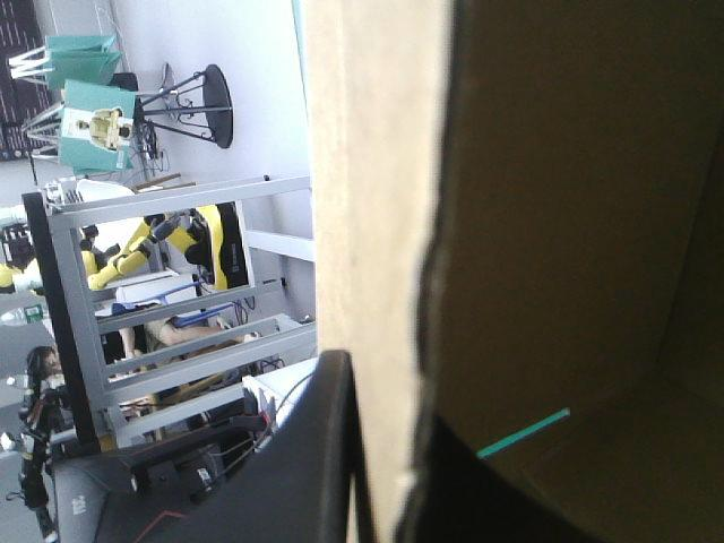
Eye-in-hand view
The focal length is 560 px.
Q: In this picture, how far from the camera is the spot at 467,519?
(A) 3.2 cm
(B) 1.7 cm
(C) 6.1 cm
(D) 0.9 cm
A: (C)
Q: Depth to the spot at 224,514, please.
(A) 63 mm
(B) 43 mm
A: (A)
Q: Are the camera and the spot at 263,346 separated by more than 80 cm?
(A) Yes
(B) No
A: (A)
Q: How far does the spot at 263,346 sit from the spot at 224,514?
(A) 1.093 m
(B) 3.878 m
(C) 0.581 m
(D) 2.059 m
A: (D)
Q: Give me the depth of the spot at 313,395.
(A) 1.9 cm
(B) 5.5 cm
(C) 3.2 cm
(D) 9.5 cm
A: (D)
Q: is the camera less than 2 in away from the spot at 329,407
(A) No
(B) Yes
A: (A)
